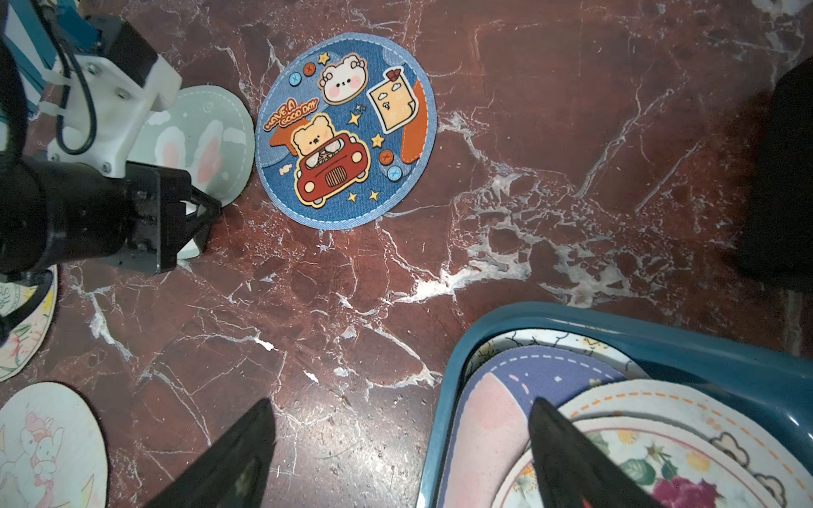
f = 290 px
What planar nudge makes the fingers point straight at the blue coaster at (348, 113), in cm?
5.0 to the left / 7.4 up
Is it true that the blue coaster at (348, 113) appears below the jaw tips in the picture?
no
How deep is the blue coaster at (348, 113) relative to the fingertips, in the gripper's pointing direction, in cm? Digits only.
23.5
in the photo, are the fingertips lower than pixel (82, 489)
no
